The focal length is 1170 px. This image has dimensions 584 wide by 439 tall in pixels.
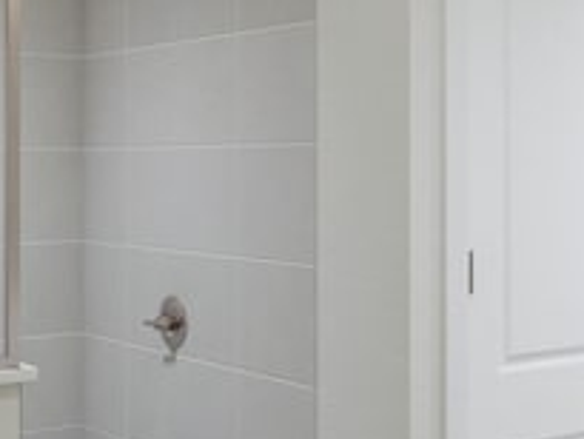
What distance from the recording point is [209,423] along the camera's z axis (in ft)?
10.2

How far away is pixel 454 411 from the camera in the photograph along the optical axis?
2.53m

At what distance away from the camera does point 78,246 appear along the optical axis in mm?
3664

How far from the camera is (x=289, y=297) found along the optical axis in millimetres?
2818

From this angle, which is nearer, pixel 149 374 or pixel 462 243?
pixel 462 243

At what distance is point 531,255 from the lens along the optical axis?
267cm

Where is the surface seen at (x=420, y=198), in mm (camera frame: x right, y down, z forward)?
(272, -46, 2484)

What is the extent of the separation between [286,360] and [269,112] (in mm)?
604

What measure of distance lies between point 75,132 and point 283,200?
1077 millimetres

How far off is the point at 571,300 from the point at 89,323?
5.17 ft

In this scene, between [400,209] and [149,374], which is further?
[149,374]

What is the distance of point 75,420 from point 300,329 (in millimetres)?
1189

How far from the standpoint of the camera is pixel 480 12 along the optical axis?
257 centimetres

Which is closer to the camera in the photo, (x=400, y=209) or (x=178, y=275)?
(x=400, y=209)

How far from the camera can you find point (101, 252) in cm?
358

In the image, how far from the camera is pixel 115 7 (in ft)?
11.4

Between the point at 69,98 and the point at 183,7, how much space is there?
64 centimetres

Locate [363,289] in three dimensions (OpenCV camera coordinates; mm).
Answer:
(157, 154, 2589)

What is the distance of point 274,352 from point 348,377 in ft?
0.96

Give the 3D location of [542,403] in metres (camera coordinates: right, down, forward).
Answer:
(0.57, 0.42, 2.70)

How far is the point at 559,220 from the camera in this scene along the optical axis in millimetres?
2722
